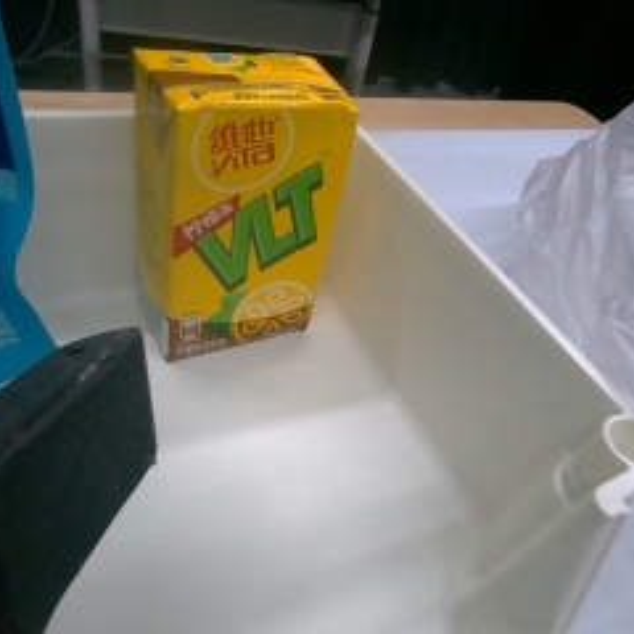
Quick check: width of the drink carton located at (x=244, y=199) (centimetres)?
7.1 centimetres.
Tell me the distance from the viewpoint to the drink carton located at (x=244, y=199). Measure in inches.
7.6 inches.
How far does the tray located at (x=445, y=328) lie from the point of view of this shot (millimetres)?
211 millimetres.
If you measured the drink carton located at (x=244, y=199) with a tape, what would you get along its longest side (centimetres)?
10.9 centimetres.
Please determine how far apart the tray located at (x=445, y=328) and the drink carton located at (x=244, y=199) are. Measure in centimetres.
8.5 centimetres.
